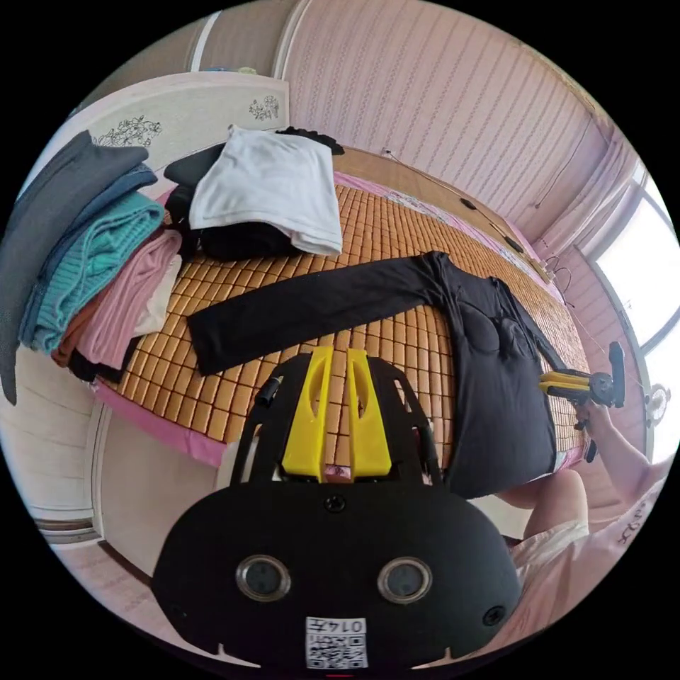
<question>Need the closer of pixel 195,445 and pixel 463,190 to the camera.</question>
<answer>Pixel 195,445</answer>
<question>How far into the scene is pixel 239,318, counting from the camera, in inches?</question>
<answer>10.1 inches</answer>
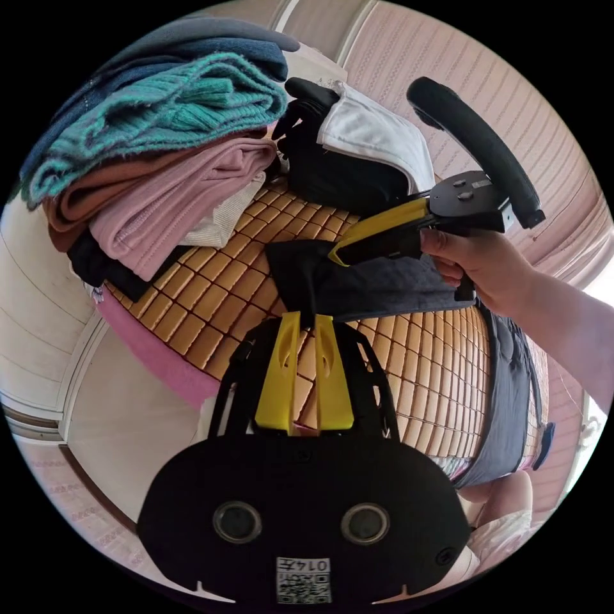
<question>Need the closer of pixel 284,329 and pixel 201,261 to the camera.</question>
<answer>Pixel 284,329</answer>
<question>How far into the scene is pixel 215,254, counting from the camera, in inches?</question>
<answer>6.8 inches</answer>
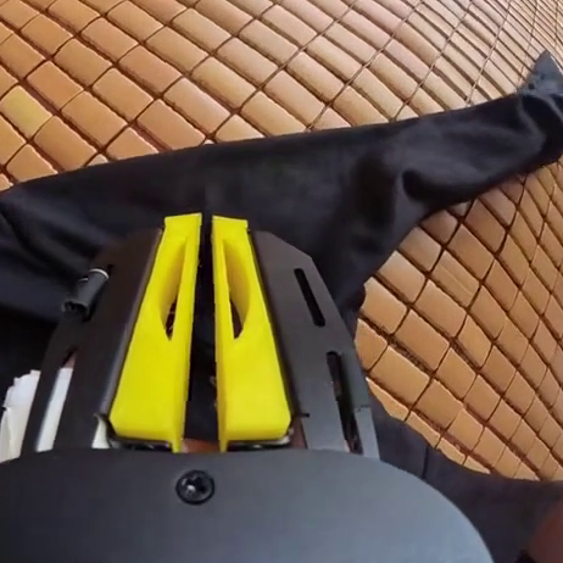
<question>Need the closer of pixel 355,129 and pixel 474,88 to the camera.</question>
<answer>Pixel 355,129</answer>
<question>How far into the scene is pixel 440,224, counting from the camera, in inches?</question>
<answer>7.9 inches</answer>
